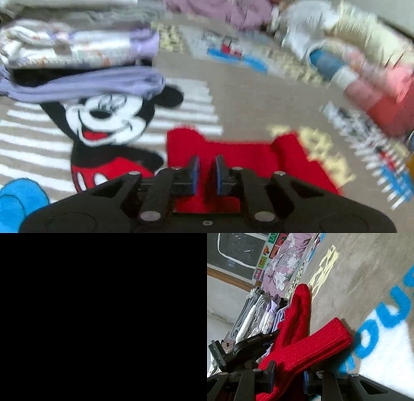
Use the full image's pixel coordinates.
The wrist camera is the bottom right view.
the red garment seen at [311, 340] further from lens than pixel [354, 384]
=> yes
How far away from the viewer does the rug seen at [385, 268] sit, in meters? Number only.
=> 0.12
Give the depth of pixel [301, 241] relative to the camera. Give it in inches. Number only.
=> 49
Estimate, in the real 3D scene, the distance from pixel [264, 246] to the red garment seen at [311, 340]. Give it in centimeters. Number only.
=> 179
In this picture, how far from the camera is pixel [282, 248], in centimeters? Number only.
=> 155
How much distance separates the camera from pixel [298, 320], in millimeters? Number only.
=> 269
